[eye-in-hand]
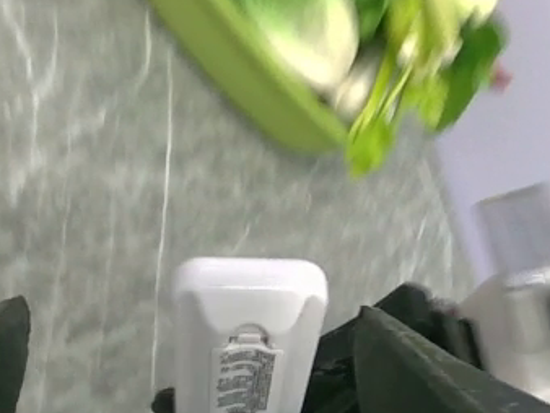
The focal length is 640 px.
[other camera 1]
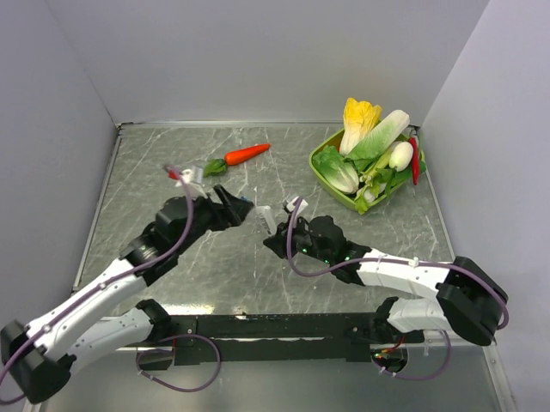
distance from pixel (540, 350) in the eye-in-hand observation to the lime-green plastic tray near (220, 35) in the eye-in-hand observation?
The straight-line distance between pixel (540, 350) in the eye-in-hand observation and the lime-green plastic tray near (220, 35) in the eye-in-hand observation is 341 mm.
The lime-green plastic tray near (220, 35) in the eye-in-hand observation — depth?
The camera is separated from the lime-green plastic tray near (220, 35) in the eye-in-hand observation by 472 mm.
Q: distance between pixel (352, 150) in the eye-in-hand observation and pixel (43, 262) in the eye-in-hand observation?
Pixel (352, 150) in the eye-in-hand observation and pixel (43, 262) in the eye-in-hand observation sit about 254 mm from each other.
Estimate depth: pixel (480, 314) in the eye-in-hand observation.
Pixel (480, 314) in the eye-in-hand observation lies at roughly 241 mm from the camera.
